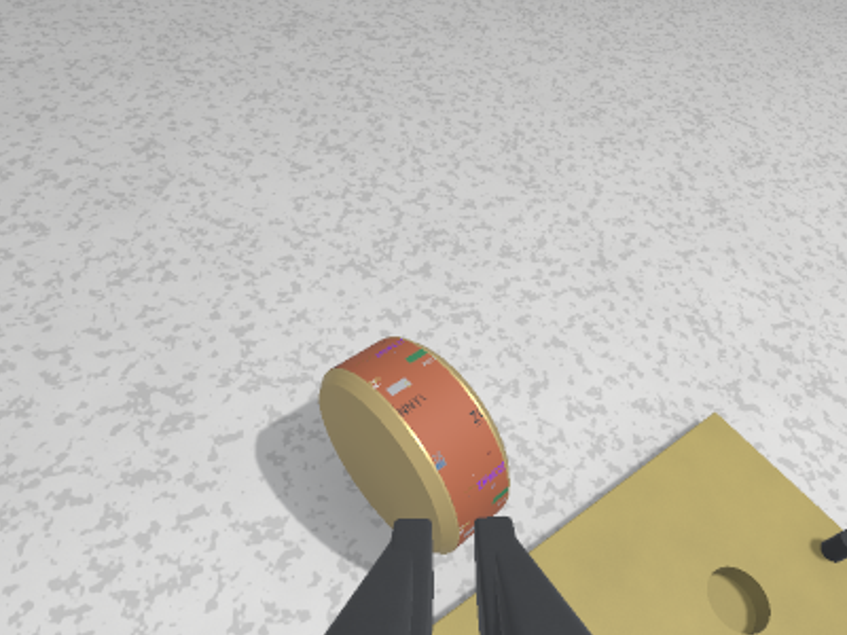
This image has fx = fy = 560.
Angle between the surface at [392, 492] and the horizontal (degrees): 90 deg
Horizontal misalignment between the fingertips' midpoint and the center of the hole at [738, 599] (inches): 6 inches
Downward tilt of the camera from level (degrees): 49 deg
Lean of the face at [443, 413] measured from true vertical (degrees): 73 deg
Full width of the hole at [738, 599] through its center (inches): 1 inch
